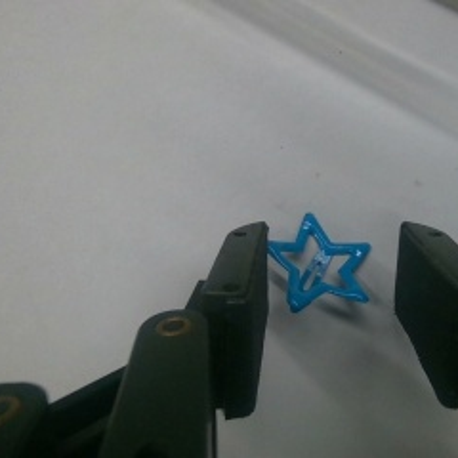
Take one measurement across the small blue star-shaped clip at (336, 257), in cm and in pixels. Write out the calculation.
Real size ≈ 2.5 cm
Endpoints: (281, 266), (370, 253)
Size in the image = √((370 − 281)² + (266 − 253)²) = 90 px
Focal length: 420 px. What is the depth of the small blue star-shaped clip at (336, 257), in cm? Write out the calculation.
Distance = focal length × real size / size in the image = 420 × 2.5 / 90 = 11.7 cm
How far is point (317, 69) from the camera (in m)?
0.135
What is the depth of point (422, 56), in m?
0.136
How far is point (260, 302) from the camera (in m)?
0.082
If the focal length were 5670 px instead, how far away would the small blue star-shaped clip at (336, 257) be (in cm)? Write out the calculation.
Distance = focal length × real size / size in the image = 5670 × 2.5 / 90 = 157.5 cm
